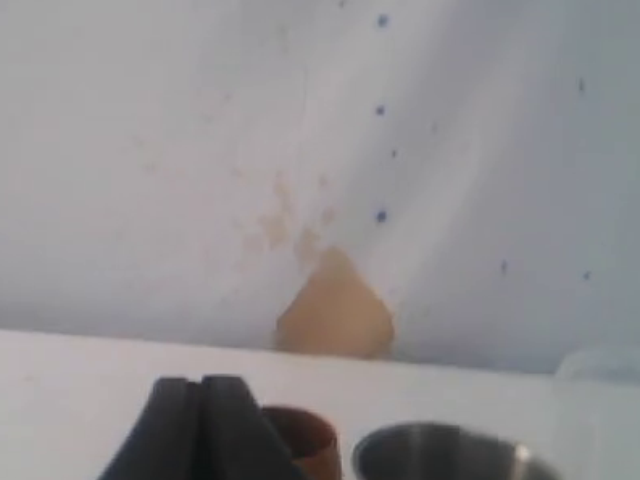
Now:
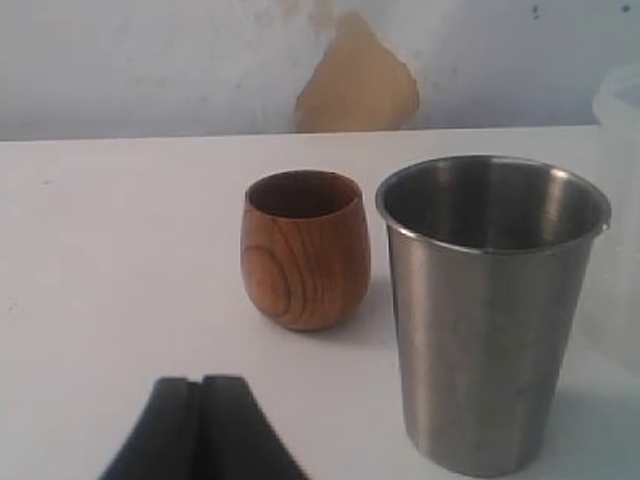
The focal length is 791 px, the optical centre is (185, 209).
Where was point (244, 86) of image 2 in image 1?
[229, 302]
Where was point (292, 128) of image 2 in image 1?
[273, 344]
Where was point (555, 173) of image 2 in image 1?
[519, 452]
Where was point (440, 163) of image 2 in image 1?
[413, 428]
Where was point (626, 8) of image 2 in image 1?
[587, 276]
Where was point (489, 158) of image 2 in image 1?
[458, 429]
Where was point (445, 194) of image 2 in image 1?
[417, 458]
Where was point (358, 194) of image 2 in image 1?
[334, 436]
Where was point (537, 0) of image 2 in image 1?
[504, 258]
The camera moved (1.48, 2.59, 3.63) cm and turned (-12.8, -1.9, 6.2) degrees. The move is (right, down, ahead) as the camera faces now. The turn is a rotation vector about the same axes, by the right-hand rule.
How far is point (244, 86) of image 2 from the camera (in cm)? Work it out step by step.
Match in image 1: (229, 302)
Lens distortion: small
Without the rotation = (229, 302) rotated by (12.8, 1.9, -6.2) degrees = (256, 118)
Parallax in y = 118 - 86 = 32 px
Pixels from centre = 118 - 209 = -91 px
Depth = (focal length × move down - pixels from centre × move ahead) / parallax = (791 × 2.59 - (-91) × 3.63) / 32 = (2048.69 - (-330.33)) / 32 = 2379.02 / 32 = 74.3 cm
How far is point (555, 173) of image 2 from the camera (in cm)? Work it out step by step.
Match in image 1: (519, 452)
Lens distortion: small
Without the rotation = (519, 452) rotated by (12.8, 1.9, -6.2) degrees = (552, 233)
Parallax in y = 233 - 173 = 60 px
Pixels from centre = 233 - 209 = 24 px
Depth = (focal length × move down - pixels from centre × move ahead) / parallax = (791 × 2.59 - 24 × 3.63) / 60 = (2048.69 - 87.12) / 60 = 1961.57 / 60 = 32.7 cm
